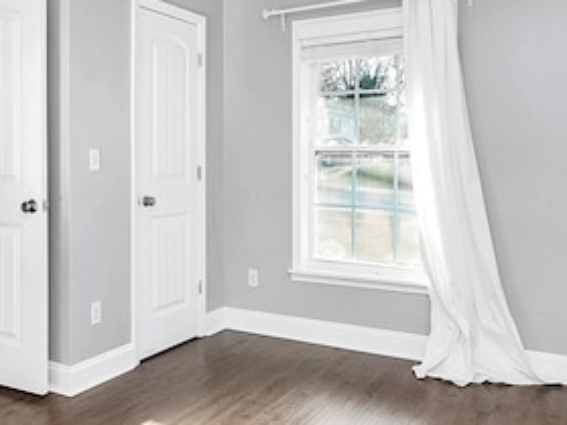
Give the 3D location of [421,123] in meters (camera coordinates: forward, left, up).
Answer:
(3.85, -0.77, 0.52)

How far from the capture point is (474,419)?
10.7 feet

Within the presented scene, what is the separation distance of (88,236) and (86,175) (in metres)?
0.33

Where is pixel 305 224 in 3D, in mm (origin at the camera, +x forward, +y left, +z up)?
(4478, -133, -73)

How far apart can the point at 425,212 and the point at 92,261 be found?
1887 mm

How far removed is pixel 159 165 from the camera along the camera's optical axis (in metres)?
4.05

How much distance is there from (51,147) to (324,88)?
1862 mm

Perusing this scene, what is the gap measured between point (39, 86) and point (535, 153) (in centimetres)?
269

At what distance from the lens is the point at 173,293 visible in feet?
13.9

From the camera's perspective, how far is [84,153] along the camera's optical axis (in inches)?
136

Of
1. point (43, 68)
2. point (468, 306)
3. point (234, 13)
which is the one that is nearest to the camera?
point (43, 68)

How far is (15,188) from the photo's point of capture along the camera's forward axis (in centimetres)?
331

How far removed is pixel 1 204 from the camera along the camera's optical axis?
3.35 meters

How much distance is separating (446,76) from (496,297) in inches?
49.3

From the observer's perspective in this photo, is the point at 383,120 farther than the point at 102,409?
Yes

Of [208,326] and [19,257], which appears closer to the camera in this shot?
[19,257]

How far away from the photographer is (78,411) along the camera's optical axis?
3.20m

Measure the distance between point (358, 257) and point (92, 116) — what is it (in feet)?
6.30

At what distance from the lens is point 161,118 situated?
13.3ft

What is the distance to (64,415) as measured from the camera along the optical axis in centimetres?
314

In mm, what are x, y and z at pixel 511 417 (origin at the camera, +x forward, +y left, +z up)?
(3303, -1045, -949)

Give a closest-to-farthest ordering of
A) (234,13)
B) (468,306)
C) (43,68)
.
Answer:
(43,68)
(468,306)
(234,13)

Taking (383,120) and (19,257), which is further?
(383,120)
